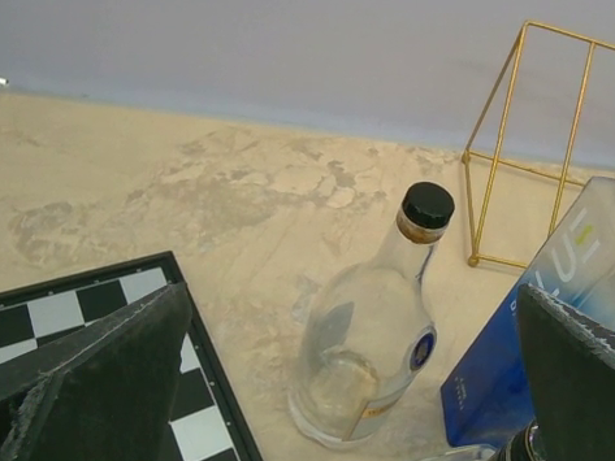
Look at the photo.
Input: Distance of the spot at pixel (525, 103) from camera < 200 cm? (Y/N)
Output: Y
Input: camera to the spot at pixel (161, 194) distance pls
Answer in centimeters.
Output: 61.5 cm from the camera.
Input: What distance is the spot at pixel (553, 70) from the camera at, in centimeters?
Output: It's 71.2 cm away.
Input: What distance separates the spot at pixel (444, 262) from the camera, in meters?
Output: I'd estimate 0.617 m.
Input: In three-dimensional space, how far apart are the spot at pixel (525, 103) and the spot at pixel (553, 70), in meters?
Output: Close to 0.058 m.
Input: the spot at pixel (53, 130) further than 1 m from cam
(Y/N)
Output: N
